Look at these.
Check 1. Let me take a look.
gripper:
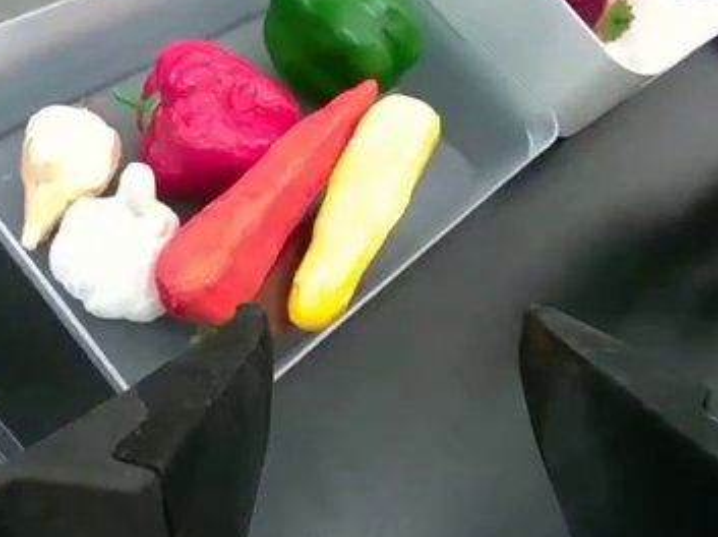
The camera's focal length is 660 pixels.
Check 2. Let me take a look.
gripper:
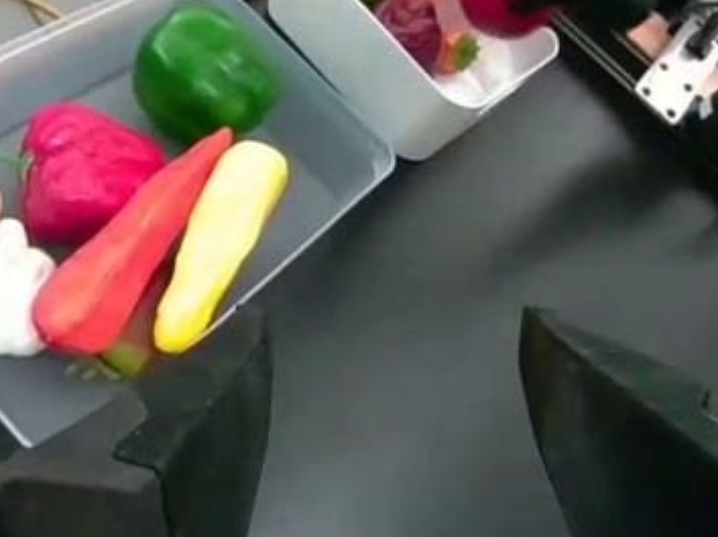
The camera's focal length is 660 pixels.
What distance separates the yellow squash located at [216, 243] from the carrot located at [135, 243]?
0.040 m
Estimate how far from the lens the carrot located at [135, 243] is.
0.322 m
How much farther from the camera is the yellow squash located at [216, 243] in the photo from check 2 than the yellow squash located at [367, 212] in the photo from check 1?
0.046 m
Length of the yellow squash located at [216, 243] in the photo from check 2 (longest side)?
0.121 m
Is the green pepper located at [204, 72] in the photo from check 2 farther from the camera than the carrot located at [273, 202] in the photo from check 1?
Yes
